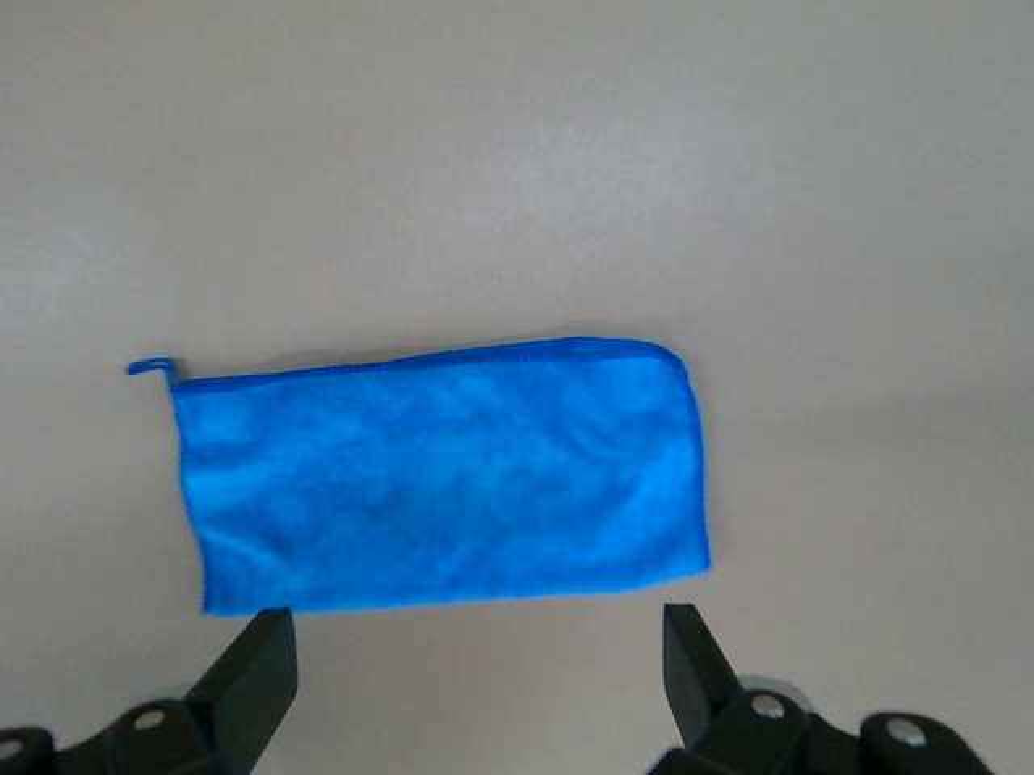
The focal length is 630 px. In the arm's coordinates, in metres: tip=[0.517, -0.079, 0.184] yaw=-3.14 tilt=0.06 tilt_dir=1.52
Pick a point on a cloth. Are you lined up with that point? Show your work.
Cloth: pixel (529, 469)
Where the gripper would land: (499, 438)
Gap right in the picture ≈ 0.016 m
Gap up in the picture ≈ -0.018 m
Picture right, in the arm's axes = (cos(yaw), sin(yaw)) = (cos(-3.14), sin(-3.14)) = (-1.000, -0.002)
Picture up, in the arm's axes = (-sin(yaw), cos(yaw)) = (0.002, -1.000)
Move = gap right × picture right + gap up × picture up = 0.016 × (-1.000, -0.002) + (-0.018) × (0.002, -1.000) = (-0.016, 0.018) m
Goal = tip + move = (0.517, -0.079) + (-0.016, 0.018) = (0.501, -0.061) m
Length of the move = √((-0.016)² + 0.018²) = 0.024 m
Lined up (within 0.02 m)? 0.024 ≥ 0.02, so no
